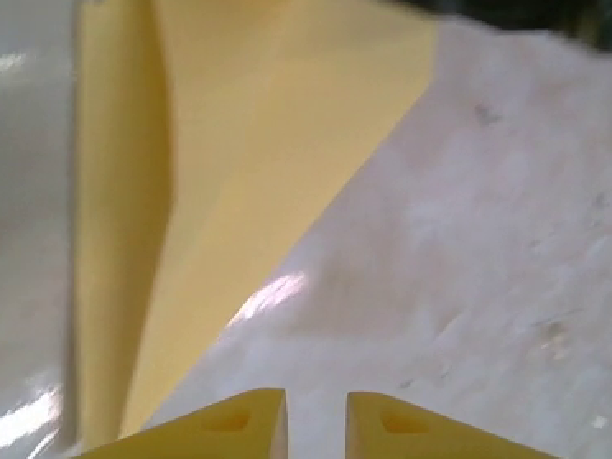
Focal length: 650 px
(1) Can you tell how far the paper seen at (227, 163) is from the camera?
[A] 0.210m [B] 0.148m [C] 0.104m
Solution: B
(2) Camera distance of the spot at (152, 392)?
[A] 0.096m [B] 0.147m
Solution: B
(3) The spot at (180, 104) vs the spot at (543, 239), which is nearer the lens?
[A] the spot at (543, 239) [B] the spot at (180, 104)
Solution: B
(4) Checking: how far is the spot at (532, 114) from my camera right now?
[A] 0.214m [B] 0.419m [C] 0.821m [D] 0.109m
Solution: A
